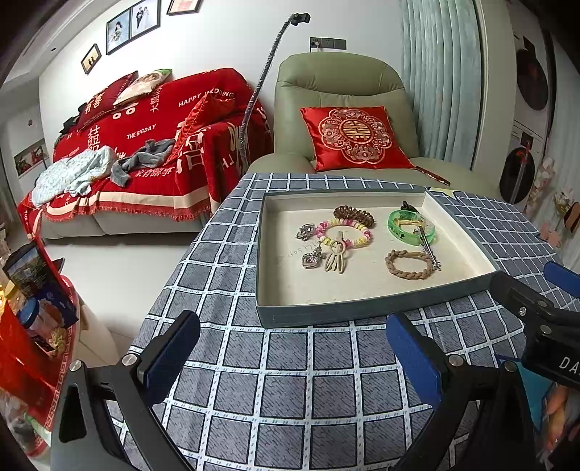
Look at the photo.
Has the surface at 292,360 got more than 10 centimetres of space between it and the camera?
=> yes
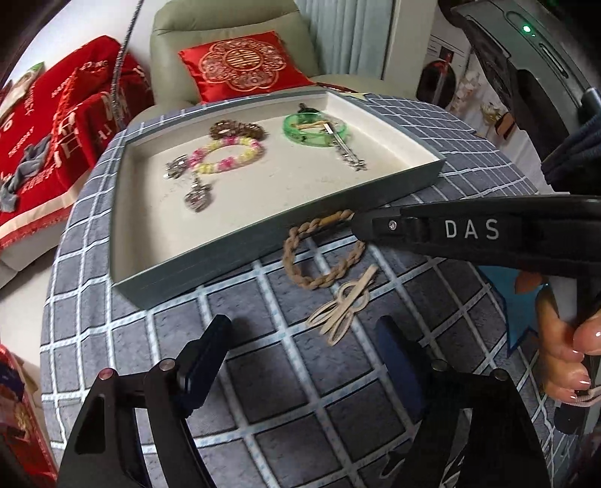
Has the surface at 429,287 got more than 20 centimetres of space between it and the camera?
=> no
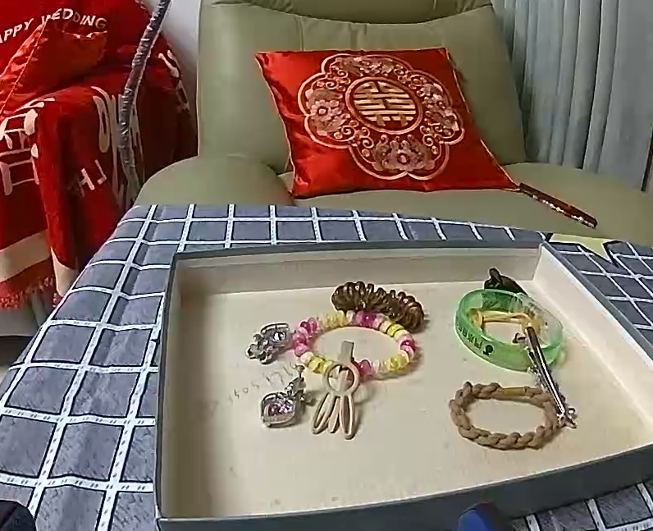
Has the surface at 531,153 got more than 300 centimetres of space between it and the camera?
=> no
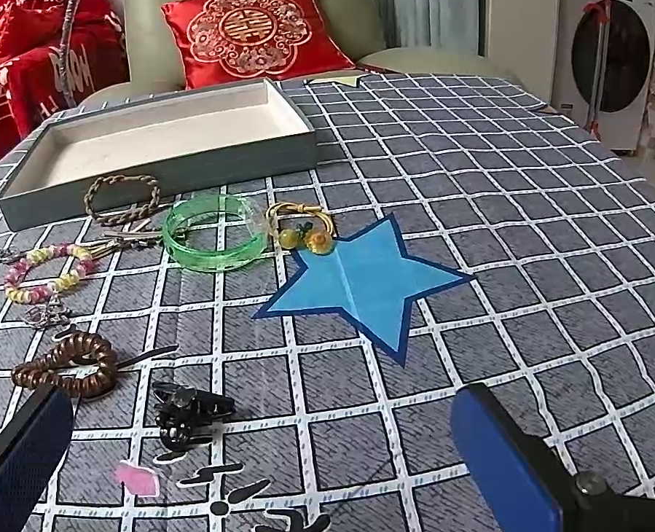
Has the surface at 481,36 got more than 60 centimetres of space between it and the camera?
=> yes
